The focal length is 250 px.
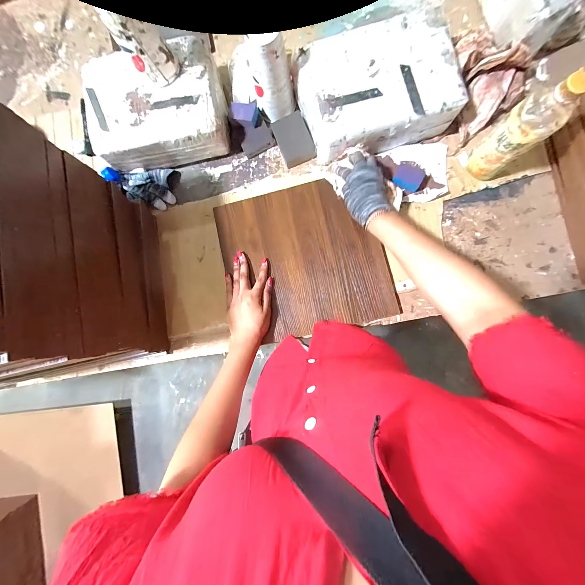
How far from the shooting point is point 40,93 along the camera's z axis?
2.060ft

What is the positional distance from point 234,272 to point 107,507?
0.38m

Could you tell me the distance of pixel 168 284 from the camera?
1.834ft

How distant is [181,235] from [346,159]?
1.309 ft

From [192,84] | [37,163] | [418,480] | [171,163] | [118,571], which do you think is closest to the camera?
[418,480]

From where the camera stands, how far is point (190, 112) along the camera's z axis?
0.49 m

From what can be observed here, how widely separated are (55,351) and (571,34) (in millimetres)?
1061

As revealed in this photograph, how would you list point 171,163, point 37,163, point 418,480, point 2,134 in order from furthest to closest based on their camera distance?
point 171,163 → point 37,163 → point 2,134 → point 418,480

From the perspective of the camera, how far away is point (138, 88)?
0.49 m

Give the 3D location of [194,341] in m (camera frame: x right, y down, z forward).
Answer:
(-0.216, 0.108, 0.548)

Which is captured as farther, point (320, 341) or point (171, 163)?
point (171, 163)

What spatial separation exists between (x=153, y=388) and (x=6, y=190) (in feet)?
4.87

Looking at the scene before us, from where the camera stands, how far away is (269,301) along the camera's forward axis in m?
0.51

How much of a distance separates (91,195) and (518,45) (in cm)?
81.5

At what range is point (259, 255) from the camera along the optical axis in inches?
21.10

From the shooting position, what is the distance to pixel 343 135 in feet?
1.55

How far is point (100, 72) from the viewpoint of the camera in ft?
1.64

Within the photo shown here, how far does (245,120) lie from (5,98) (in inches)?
26.76

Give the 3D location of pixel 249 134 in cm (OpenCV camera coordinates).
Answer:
(-9.5, -35.0, 54.9)

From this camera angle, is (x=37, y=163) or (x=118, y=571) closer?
(x=118, y=571)

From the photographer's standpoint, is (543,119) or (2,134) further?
(543,119)

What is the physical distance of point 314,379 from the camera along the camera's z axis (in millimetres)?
341

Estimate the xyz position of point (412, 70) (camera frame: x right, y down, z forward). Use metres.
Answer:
(0.218, -0.403, 0.449)
